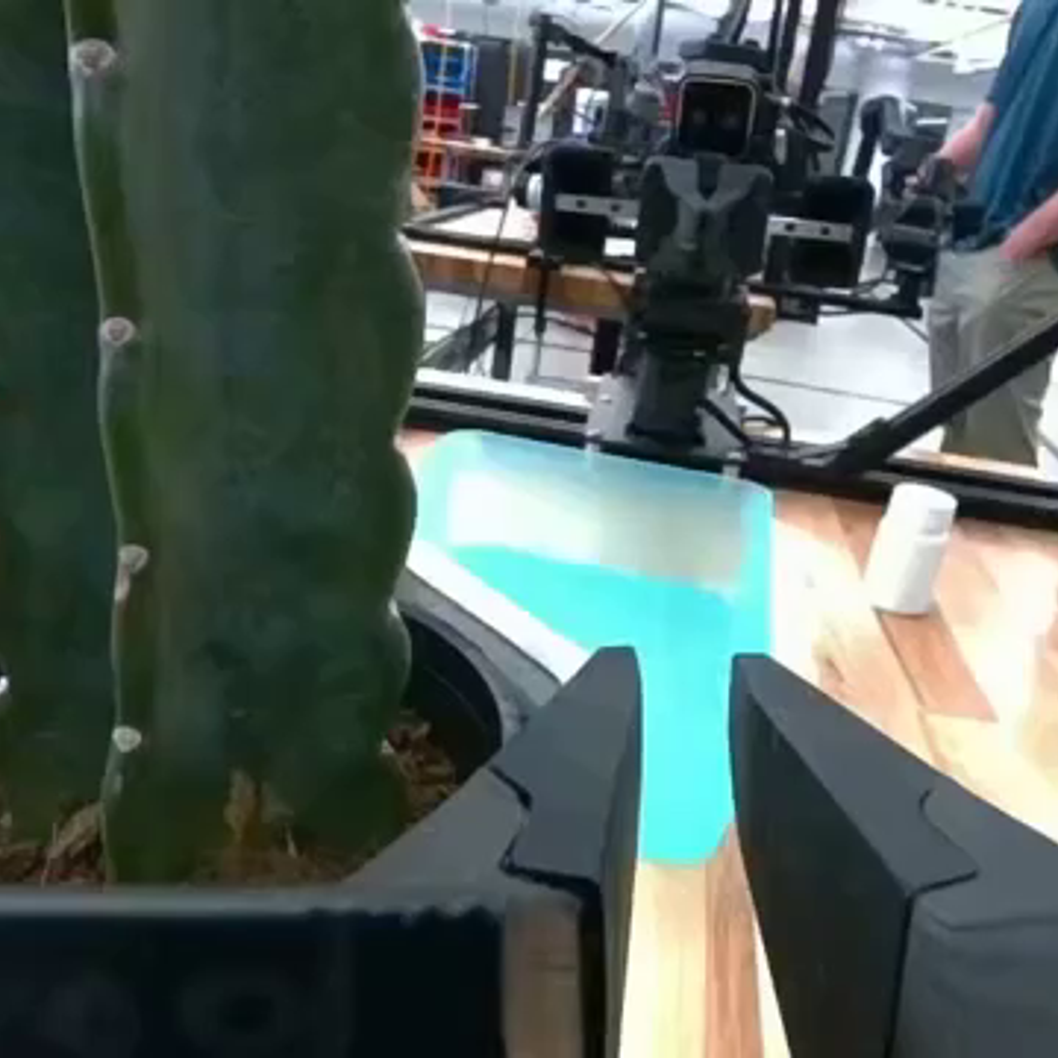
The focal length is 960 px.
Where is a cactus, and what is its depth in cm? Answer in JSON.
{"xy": [242, 98], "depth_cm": 12.4}
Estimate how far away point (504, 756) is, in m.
0.078
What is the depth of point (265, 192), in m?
0.130
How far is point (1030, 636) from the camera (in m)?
0.577
